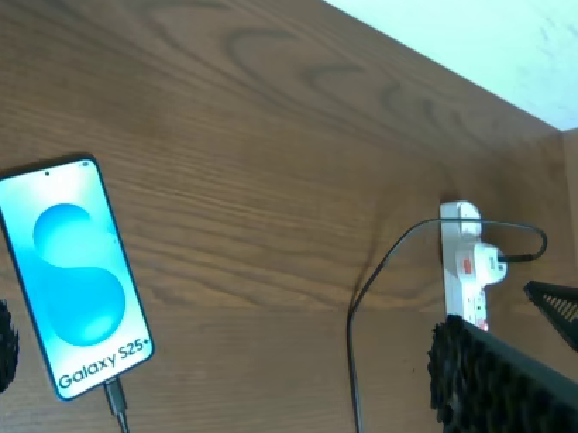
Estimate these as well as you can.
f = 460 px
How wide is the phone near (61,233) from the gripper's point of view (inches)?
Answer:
The phone near (61,233): about 2.9in.
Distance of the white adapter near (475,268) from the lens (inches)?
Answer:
Its depth is about 21.1in.
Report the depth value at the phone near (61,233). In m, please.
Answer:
Estimated at 0.319m.
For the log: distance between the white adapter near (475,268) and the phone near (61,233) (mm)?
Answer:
My estimate is 468mm.
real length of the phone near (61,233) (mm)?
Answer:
160mm end to end.
